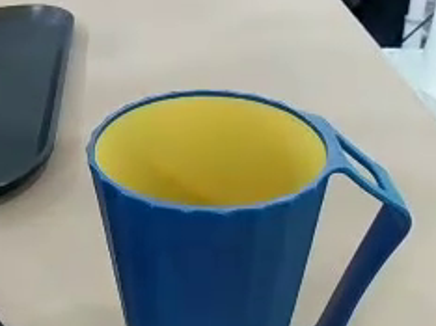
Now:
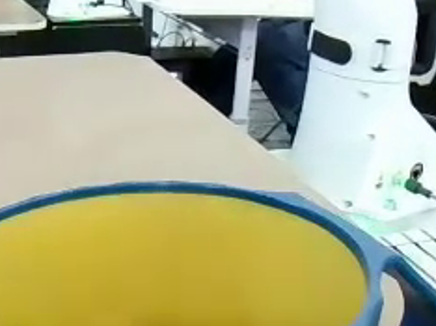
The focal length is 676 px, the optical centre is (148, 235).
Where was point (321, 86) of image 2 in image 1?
out of view
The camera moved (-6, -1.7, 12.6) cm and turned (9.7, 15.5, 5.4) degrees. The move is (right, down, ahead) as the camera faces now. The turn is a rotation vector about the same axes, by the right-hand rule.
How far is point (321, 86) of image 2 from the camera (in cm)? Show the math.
Same point in image 1: out of view, so can't triangulate
Depth by eye ~ 69.1 cm
